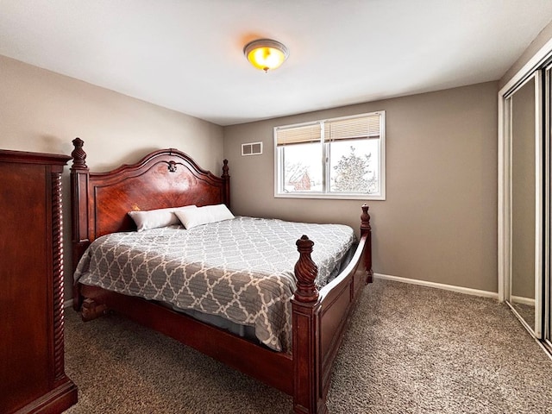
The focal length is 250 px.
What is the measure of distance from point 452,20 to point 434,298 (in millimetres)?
2479

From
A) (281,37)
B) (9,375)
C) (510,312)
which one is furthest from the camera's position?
(510,312)

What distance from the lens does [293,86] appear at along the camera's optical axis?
108 inches

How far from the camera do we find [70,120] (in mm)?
2518

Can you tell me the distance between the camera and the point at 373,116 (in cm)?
320

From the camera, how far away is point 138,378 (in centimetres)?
157

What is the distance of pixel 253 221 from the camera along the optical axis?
11.5 ft

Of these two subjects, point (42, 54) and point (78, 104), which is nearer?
point (42, 54)

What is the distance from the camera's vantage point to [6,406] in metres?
1.19

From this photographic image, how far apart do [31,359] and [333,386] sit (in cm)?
163

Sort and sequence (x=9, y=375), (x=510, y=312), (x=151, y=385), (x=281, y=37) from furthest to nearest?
1. (x=510, y=312)
2. (x=281, y=37)
3. (x=151, y=385)
4. (x=9, y=375)

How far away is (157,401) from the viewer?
1.40 meters

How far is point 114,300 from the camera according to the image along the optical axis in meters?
2.07

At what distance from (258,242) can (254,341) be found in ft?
3.26

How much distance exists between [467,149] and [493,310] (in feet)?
5.39

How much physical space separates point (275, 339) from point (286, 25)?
1.97 metres

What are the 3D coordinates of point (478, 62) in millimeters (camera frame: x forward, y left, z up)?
(2221, -1798, 1285)

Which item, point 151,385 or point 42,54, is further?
point 42,54

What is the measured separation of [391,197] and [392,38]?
180 centimetres

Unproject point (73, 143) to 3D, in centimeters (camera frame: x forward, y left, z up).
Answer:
(240, 194, 61)

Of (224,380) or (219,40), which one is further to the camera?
(219,40)

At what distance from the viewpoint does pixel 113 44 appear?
1933mm

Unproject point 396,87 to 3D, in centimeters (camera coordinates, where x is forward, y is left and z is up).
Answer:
(276, -133, 132)
